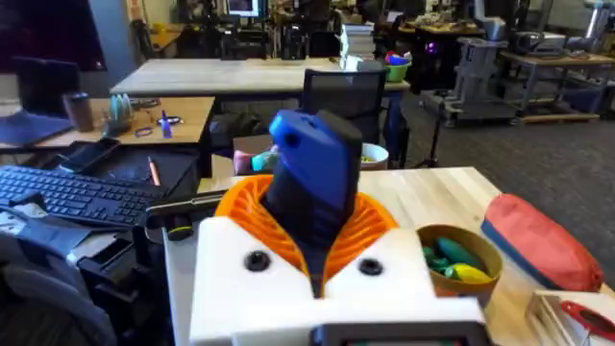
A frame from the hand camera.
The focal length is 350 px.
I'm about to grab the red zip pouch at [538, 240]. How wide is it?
Best guess: 10.1 cm.
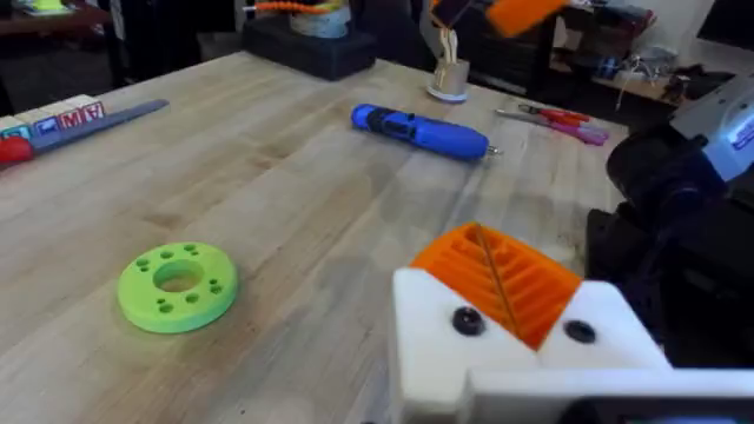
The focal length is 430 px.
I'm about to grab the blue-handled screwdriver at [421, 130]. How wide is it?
Best guess: 4.4 cm.
